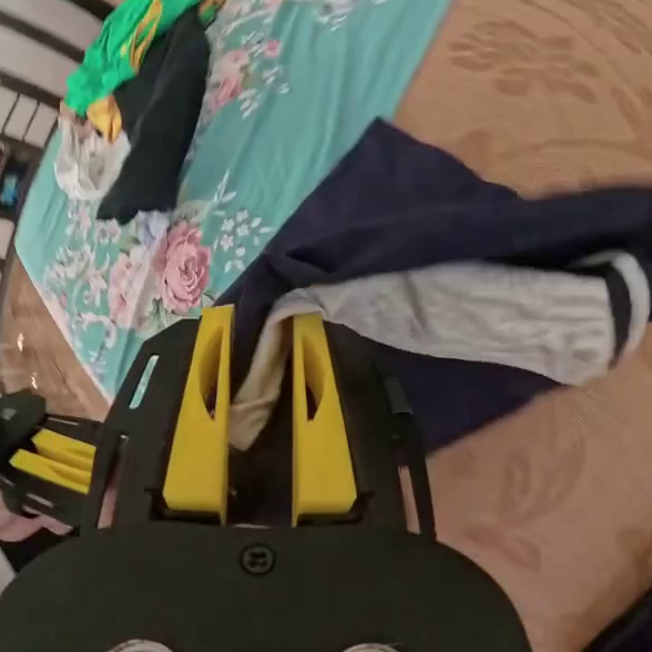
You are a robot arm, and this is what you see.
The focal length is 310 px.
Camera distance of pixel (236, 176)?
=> 393 millimetres
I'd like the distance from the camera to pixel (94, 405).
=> 1476 millimetres
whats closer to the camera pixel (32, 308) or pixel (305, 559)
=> Pixel (305, 559)
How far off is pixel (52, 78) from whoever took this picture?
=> 1471 millimetres
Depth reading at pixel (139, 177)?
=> 332 millimetres
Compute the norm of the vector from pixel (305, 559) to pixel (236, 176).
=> 444 millimetres
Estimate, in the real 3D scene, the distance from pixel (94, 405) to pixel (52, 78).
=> 2926 millimetres
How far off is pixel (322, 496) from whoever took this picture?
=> 63 millimetres
